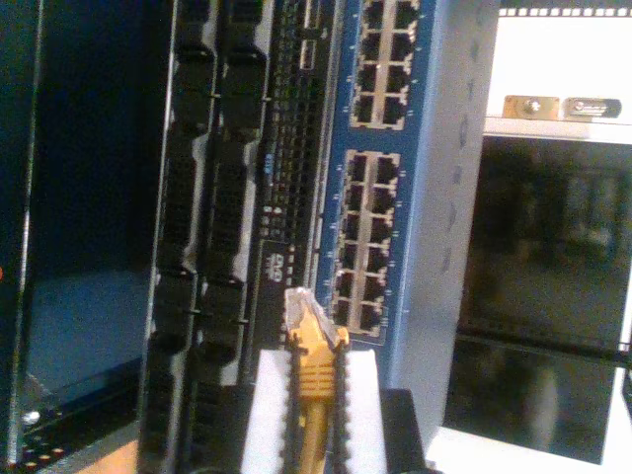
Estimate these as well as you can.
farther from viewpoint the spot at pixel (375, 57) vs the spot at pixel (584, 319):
the spot at pixel (584, 319)
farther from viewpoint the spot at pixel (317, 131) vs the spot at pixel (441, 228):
the spot at pixel (441, 228)
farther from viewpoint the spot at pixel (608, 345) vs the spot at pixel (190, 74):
the spot at pixel (608, 345)
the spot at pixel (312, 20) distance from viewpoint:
28 cm
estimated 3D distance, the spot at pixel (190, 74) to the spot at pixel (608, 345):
82 cm
